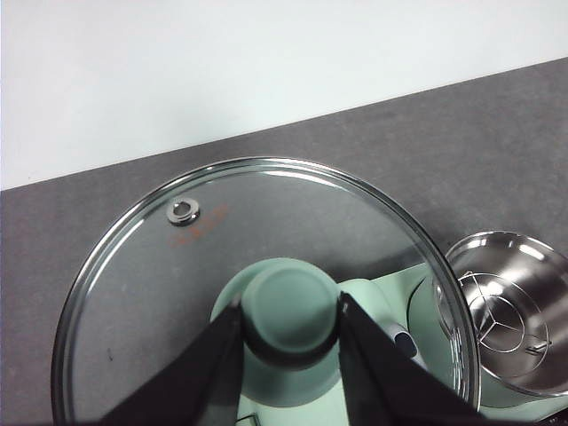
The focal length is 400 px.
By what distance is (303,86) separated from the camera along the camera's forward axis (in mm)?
621

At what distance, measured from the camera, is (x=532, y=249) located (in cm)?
42.5

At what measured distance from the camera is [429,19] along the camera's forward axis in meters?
0.604

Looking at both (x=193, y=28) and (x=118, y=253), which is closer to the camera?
(x=118, y=253)

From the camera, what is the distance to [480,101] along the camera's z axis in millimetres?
724

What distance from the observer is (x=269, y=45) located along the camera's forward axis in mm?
539

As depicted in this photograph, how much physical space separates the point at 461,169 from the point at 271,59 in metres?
0.339

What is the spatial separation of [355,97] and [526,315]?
0.419 m

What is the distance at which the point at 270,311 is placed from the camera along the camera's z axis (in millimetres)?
111

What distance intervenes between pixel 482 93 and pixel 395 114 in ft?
0.585

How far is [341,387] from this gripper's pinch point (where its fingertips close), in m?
0.052

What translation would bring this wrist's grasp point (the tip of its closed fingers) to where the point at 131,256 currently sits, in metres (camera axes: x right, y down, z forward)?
(-0.066, -0.012, 0.042)

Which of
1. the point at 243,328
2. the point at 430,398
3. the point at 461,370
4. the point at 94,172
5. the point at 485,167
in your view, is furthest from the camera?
the point at 485,167

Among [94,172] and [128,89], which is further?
[94,172]

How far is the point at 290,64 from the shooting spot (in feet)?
1.889

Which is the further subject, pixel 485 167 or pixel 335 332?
pixel 485 167

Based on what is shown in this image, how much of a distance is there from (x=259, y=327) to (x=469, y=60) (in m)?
0.748

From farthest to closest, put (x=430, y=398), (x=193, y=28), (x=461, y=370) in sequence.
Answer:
(x=193, y=28), (x=461, y=370), (x=430, y=398)

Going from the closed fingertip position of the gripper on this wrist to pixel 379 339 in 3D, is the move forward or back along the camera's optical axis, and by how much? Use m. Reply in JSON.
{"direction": "back", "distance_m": 0.031}

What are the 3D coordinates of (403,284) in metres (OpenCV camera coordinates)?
(0.133, 0.084, 0.476)

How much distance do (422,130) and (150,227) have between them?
60.0cm

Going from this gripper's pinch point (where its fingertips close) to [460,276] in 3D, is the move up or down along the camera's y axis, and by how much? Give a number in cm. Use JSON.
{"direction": "down", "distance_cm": 3.9}

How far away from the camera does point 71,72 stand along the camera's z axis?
18.45 inches

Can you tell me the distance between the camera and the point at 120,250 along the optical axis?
161 millimetres

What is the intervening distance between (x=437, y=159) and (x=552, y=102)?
278 millimetres

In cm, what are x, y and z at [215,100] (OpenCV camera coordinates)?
(-10.8, -16.2, 58.1)

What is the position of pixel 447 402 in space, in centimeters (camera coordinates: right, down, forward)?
(2.7, 3.3, 7.0)
